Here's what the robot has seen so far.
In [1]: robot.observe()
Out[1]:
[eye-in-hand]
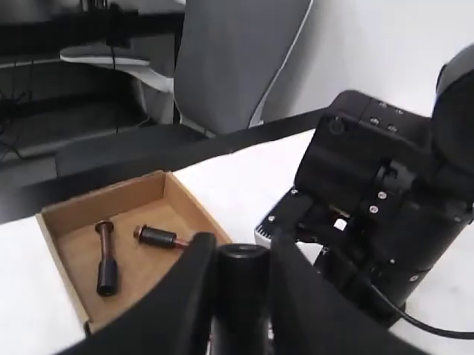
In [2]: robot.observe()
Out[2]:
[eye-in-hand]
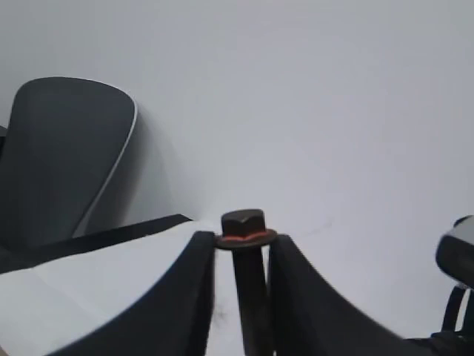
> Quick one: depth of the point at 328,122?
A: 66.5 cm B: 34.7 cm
A
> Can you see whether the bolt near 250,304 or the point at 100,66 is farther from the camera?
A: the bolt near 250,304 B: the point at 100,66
B
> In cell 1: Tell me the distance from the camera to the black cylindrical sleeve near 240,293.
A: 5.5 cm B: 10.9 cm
B
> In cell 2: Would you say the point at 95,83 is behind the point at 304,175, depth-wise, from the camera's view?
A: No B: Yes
B
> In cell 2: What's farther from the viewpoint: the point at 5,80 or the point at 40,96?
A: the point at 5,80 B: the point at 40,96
A
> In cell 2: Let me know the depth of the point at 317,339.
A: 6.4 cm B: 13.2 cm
A
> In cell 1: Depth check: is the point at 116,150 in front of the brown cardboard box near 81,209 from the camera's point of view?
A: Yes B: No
B
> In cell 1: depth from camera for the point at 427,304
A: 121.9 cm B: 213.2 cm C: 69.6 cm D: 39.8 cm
D
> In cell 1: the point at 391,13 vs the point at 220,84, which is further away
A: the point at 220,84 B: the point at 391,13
A
